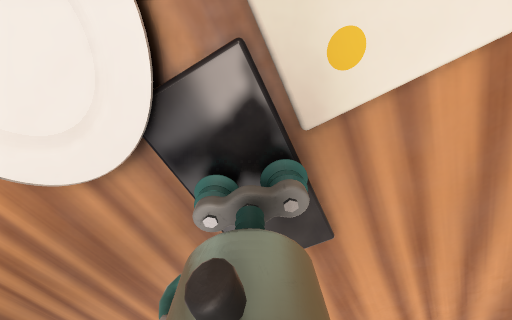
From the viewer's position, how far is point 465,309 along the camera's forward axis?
0.248 meters

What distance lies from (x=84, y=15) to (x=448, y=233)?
325mm

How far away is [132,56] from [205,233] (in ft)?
0.488

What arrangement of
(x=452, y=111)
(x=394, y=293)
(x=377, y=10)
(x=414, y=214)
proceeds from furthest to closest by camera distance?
(x=394, y=293) → (x=414, y=214) → (x=452, y=111) → (x=377, y=10)

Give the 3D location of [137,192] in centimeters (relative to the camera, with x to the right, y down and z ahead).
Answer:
(-9.9, 2.7, 15.6)

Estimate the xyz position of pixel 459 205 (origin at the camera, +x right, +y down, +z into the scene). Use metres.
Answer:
(0.183, 0.041, 0.169)

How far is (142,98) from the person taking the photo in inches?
4.39

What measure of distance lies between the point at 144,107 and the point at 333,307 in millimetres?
304

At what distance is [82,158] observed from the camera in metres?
0.129

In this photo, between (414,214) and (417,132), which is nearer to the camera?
(417,132)

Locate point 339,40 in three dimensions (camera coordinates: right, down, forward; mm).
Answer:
(46, -66, 104)

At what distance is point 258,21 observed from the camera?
101 mm

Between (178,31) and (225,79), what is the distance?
37 mm

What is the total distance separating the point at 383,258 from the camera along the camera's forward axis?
0.199m

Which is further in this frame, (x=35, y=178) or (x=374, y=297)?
(x=374, y=297)

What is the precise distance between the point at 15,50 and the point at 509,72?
0.979 ft

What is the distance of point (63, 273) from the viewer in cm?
20.1

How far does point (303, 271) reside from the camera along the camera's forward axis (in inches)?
2.28

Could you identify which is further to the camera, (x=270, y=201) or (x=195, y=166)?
(x=195, y=166)

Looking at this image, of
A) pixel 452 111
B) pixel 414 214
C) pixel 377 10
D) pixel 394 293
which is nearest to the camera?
pixel 377 10

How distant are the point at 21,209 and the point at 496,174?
402 millimetres

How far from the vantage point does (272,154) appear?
0.441 feet

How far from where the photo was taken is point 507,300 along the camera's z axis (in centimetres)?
24.0
